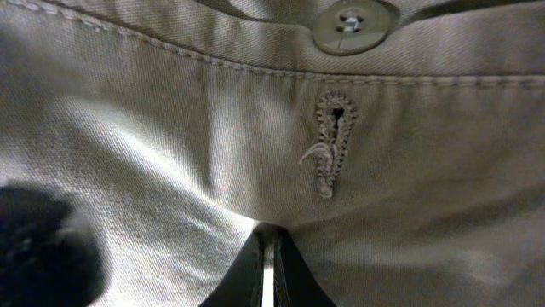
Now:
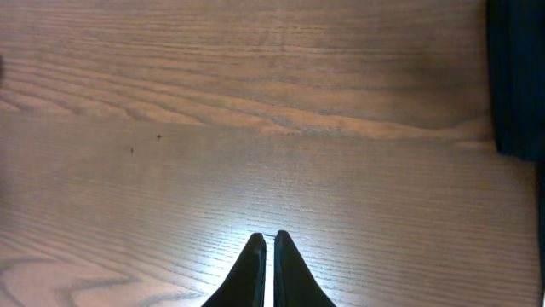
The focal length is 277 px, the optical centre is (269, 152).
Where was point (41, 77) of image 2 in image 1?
out of view
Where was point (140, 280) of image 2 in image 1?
out of view
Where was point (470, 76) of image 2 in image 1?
out of view
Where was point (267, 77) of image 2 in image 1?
out of view
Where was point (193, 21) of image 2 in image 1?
out of view
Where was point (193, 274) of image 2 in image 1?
out of view
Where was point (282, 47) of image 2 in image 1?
out of view
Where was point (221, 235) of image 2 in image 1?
out of view
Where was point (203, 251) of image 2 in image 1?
out of view
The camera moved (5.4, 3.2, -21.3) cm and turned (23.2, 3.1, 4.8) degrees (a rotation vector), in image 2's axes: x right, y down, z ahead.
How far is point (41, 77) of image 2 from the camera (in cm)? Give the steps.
Match in image 1: out of view, so can't triangulate
Depth by eye ≈ 35.4 cm
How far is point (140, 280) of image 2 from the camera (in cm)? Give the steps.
Match in image 1: out of view, so can't triangulate
Depth by eye ≈ 30.8 cm
